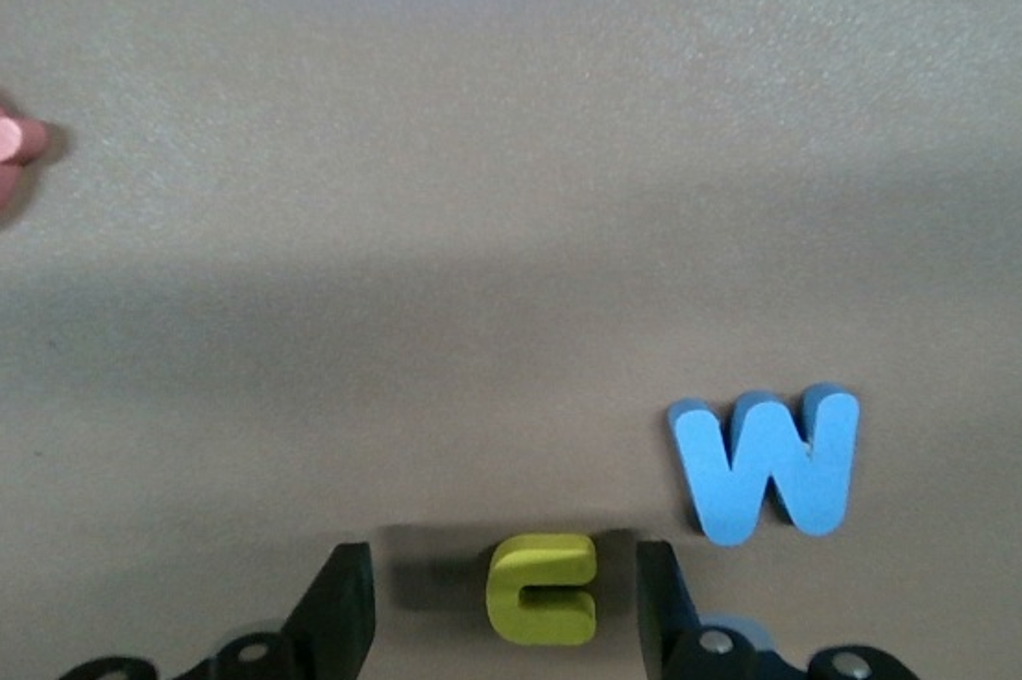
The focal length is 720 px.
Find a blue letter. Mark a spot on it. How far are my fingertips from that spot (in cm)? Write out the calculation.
Where the fingertips would meet: at (504, 570), depth ≈ 16.4 cm
Blue letter: at (808, 472), depth ≈ 15.1 cm
Ahead = object depth - fingertip depth = 15.1 - 16.4 = -1.3 cm
Right of the fingertips ≈ 6.5 cm
Down from the fingertips ≈ -2.5 cm
Distance = √(ahead² + right² + down²) = √((-1.3)² + 6.5² + (-2.5)²) = 7.1 cm
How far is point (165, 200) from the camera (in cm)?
14.7
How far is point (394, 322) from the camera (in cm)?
15.2
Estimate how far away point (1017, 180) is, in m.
0.147
